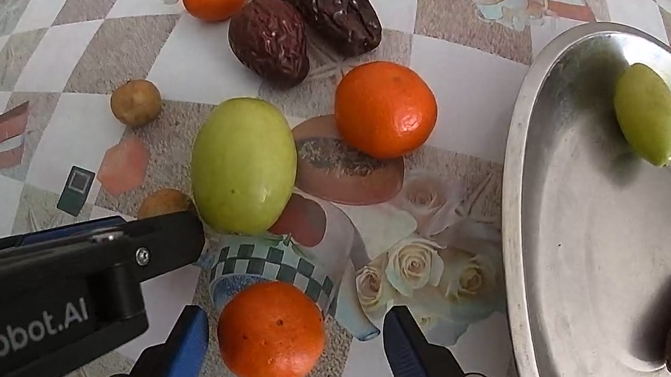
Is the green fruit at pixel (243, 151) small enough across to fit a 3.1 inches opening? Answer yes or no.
yes
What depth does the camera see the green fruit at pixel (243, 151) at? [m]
roughly 0.121 meters
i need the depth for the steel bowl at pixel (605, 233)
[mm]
roughly 123 millimeters
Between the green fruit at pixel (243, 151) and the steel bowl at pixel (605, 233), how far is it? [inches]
roughly 6.5 inches
